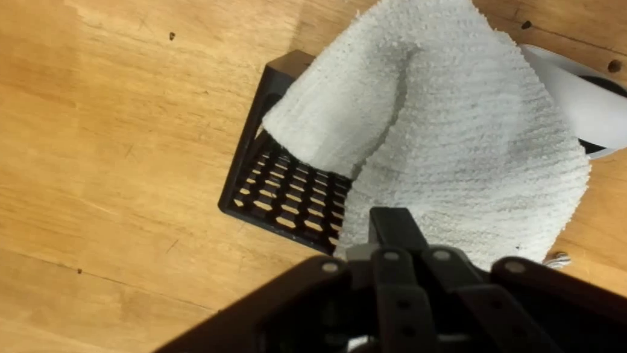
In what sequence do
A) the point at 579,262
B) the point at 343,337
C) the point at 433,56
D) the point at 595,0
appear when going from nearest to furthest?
the point at 343,337 → the point at 433,56 → the point at 595,0 → the point at 579,262

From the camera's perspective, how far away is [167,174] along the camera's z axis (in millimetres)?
368

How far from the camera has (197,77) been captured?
340 millimetres

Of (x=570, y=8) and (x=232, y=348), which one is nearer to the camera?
(x=232, y=348)

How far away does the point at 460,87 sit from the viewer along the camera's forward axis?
6.76 inches

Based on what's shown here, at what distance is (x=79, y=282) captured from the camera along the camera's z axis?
41.0cm

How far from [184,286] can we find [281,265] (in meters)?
0.09

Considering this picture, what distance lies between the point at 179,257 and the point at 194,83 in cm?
15.6

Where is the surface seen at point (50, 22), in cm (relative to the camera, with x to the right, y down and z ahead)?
(-20.0, -11.7, 33.6)

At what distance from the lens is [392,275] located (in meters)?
0.12

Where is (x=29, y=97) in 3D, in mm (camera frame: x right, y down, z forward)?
(-230, -64, 356)

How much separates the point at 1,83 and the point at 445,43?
354mm

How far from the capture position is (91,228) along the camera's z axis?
15.37 inches

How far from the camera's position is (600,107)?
238mm

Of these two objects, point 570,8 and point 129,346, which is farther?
point 129,346

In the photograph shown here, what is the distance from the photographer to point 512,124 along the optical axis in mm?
180

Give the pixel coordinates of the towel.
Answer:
(465, 131)

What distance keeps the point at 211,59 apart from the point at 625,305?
300 millimetres
